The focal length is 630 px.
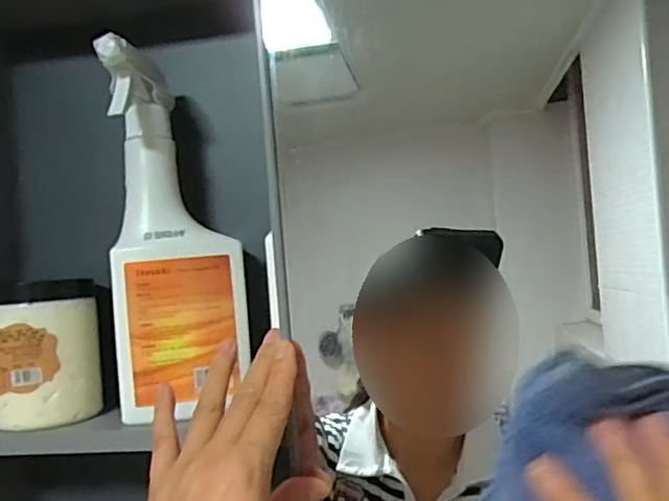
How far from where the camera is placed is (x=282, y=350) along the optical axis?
14.20 inches

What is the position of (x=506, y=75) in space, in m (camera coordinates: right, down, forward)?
(0.619, -0.630, 2.254)

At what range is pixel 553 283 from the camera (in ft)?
8.25

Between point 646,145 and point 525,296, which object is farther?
point 525,296

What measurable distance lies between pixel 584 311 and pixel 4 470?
2328mm

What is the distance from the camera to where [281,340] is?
36.7 centimetres

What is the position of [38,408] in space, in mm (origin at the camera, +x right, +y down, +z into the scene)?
(-200, 107, 423)

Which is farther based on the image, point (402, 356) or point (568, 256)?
point (568, 256)

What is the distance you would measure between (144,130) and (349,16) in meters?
1.76

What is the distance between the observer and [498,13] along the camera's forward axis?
83.75 inches

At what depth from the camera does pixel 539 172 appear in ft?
7.92

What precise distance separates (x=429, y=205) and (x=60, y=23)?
6.700 feet

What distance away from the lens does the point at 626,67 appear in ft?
4.20

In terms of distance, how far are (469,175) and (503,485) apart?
221.9 centimetres

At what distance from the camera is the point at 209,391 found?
0.35m

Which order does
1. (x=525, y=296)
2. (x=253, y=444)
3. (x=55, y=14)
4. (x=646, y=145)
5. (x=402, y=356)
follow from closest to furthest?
1. (x=253, y=444)
2. (x=55, y=14)
3. (x=402, y=356)
4. (x=646, y=145)
5. (x=525, y=296)

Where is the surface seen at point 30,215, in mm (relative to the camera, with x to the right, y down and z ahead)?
(-247, -28, 509)

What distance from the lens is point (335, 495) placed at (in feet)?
2.58

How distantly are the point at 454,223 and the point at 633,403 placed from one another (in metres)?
2.26

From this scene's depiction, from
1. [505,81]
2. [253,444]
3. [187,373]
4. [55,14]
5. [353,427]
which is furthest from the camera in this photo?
[505,81]

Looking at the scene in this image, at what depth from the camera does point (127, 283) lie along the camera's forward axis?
414mm

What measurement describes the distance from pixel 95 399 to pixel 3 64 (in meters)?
0.29

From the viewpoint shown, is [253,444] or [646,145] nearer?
[253,444]
